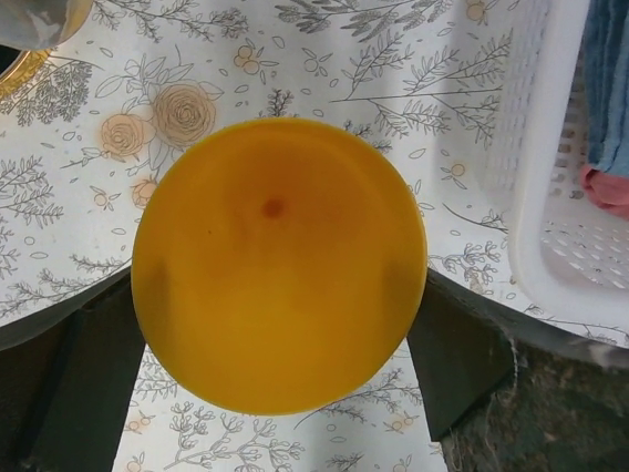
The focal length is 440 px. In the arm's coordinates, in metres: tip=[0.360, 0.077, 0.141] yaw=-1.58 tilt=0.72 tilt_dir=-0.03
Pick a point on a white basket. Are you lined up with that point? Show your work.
White basket: pixel (568, 247)
Spot straight below the gripper: (276, 265)
Error right in the picture ≈ 0.159 m
Error up in the picture ≈ -0.014 m, ignoring height (the point only appears above the landing spot because of the viewpoint)
Picture right, in the arm's axes = (cos(yaw), sin(yaw)) = (cos(-1.58), sin(-1.58)) = (-0.009, -1.000)
Picture up, in the arm's axes = (-sin(yaw), cos(yaw)) = (1.000, -0.009)
Move = error right × picture right + error up × picture up = 0.159 × (-0.009, -1.000) + (-0.014) × (1.000, -0.009) = (-0.015, -0.159) m
Target = tip + move = (0.360, 0.077) + (-0.015, -0.159) = (0.345, -0.082) m
Length of the move = √((-0.015)² + (-0.159)²) = 0.160 m
Lined up (within 0.02 m)? 0.160 ≥ 0.02, so no
